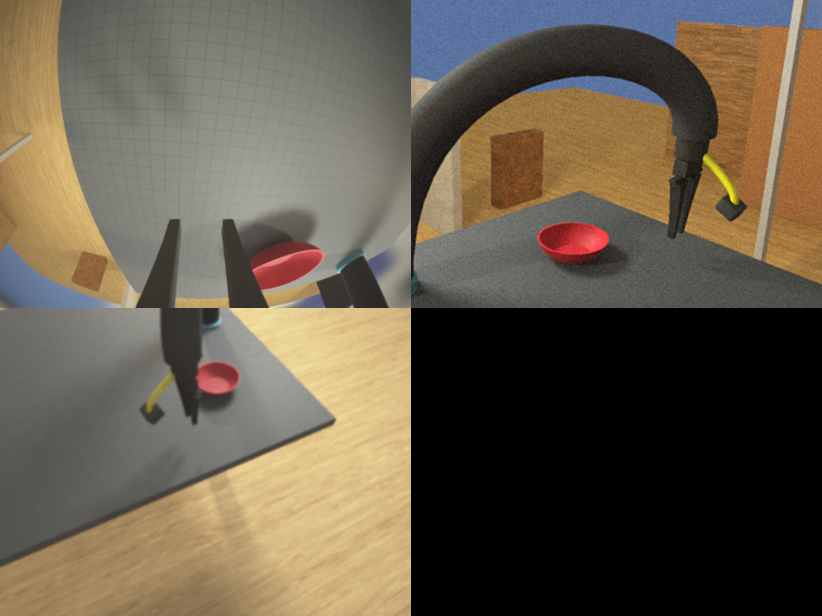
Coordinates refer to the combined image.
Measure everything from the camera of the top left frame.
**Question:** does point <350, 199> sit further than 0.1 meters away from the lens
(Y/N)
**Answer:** Y.

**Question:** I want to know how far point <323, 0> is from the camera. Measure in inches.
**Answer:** Looks like 3.1 inches.

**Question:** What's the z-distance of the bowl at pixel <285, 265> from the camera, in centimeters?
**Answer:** Maybe 23.3 centimeters.

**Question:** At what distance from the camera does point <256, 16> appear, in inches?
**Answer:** The camera is 3.6 inches from point <256, 16>.

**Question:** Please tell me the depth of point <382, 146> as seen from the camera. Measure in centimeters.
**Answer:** It's about 14.3 centimeters away.

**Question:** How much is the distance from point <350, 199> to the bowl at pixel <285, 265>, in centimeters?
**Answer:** Straight line: 14.9 centimeters.

